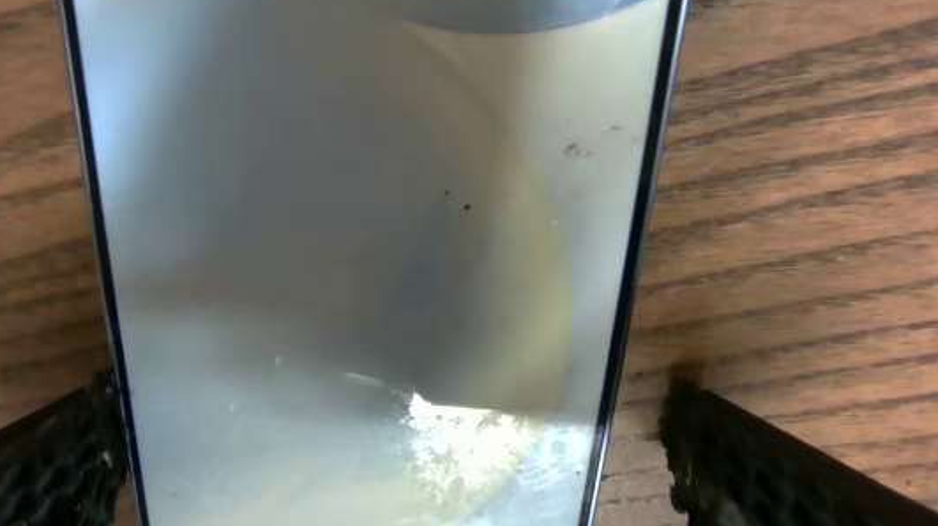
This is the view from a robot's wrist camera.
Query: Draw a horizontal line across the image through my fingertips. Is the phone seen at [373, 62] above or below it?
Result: above
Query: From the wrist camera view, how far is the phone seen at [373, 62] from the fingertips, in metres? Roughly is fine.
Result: 0.06
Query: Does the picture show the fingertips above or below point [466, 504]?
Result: above
